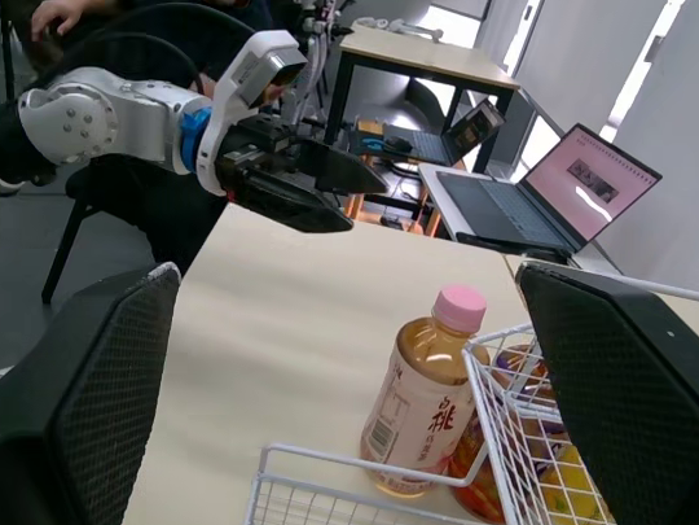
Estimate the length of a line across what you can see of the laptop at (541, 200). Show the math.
True size ≈ 34.5 cm
Opposite edges: (472, 226), (642, 164)
Apparent size = √((642 - 472)² + (226 - 164)²) = 181 px
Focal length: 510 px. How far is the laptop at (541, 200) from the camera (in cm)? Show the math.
Depth = focal length · true size / apparent size = 510 · 34.5 / 181 = 97.2 cm
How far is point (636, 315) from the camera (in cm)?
7.1
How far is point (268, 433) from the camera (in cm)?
37.8
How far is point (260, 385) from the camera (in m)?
0.417
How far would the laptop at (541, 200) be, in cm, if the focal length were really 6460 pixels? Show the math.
Depth = focal length · true size / apparent size = 6460 · 34.5 / 181 = 1231.3 cm
